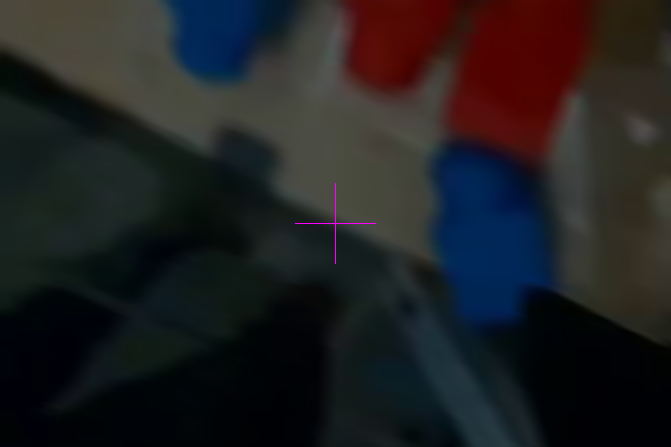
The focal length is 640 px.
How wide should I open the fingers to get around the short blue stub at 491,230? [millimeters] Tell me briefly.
I'd say 38 millimetres.
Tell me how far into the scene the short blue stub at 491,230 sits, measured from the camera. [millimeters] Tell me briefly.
About 201 millimetres.
